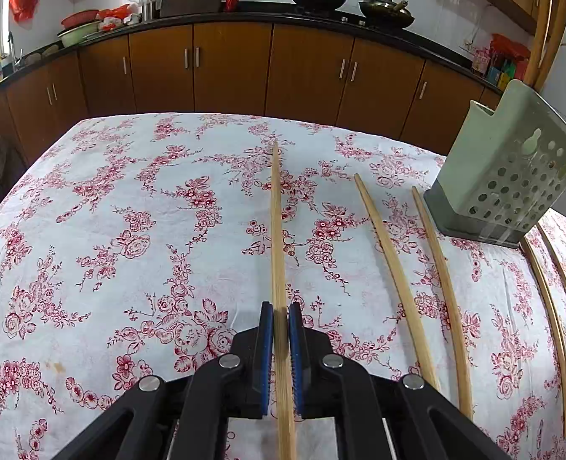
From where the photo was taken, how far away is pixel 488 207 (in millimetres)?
164

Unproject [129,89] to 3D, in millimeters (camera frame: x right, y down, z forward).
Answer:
(-843, -796, 1099)

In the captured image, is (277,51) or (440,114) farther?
(440,114)

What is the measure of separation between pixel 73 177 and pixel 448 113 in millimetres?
1572

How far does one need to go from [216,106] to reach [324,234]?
1.292 metres

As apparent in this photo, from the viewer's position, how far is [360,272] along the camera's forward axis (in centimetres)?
15.1

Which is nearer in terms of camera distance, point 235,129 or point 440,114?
point 235,129

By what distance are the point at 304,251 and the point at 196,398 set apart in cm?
11.1

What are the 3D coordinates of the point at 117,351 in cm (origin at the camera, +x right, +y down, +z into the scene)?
(-8.2, 5.8, 9.9)

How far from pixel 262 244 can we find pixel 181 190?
7.8 cm

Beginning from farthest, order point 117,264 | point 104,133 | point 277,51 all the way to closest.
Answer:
point 277,51, point 104,133, point 117,264

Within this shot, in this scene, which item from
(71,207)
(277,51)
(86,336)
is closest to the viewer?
(86,336)

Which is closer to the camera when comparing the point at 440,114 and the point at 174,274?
the point at 174,274

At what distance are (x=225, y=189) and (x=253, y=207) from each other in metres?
0.029

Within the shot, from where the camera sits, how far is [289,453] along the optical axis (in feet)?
0.257

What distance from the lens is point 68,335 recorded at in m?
0.096

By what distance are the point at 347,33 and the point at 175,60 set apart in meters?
0.827

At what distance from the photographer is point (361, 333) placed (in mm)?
124

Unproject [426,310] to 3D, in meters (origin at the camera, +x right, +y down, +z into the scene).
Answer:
(0.089, 0.048, 0.137)

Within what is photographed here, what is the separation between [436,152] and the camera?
4.304ft

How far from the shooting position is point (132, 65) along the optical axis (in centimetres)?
100.0

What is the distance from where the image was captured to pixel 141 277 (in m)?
0.129

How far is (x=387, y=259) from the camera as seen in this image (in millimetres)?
159
